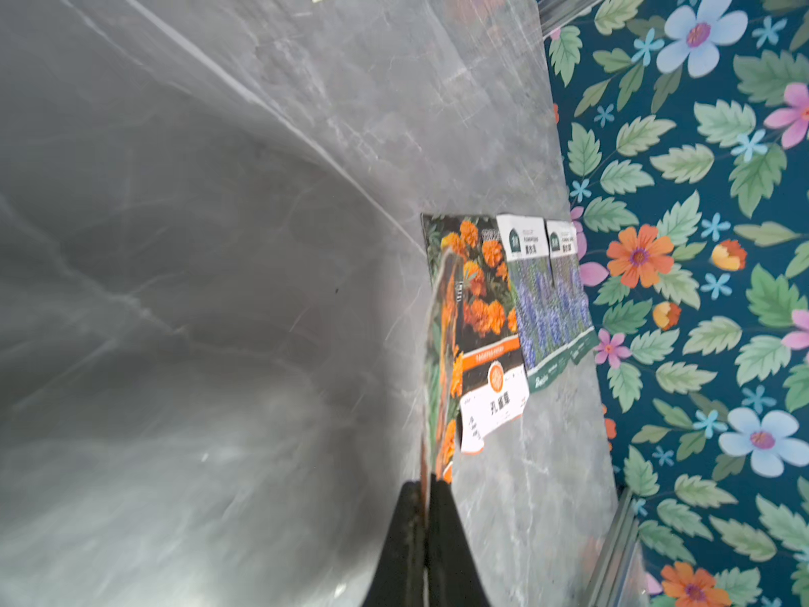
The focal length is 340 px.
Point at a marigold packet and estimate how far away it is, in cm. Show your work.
Position in the image: (490, 386)
Endpoints: (460, 215), (496, 427)
Size in the image = √((496 − 460)² + (427 − 215)²) = 215 px
Actual size ≈ 17.3 cm
Distance from the camera = focal length × actual size ÷ size in the image = 340 × 17.3 ÷ 215 = 27.4 cm
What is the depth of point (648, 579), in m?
0.589
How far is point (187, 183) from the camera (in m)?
0.144
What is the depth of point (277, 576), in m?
0.153
